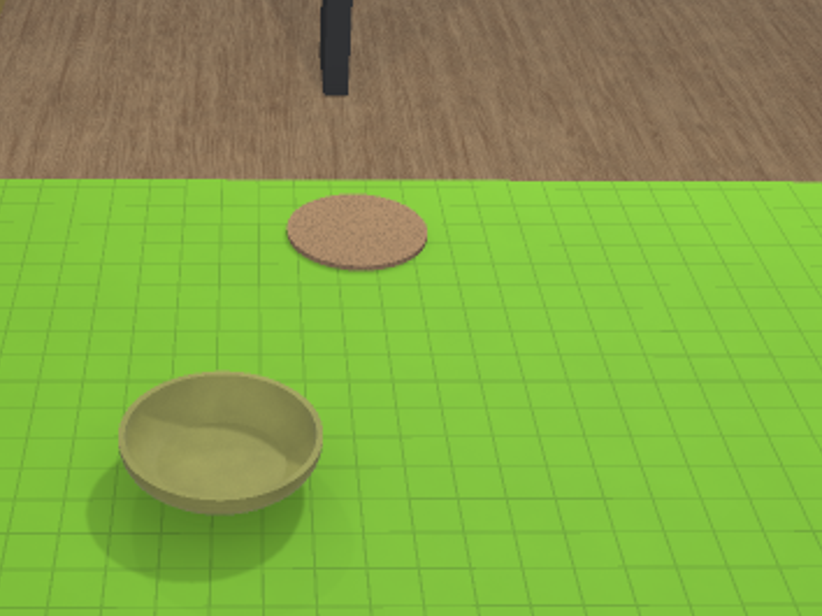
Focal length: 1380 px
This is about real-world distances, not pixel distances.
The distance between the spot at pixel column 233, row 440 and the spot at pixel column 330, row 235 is 0.24 meters.
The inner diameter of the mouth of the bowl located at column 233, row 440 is 0.10 meters.
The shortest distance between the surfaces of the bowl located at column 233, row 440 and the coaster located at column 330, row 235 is 0.17 meters.
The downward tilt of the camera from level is 33 deg.
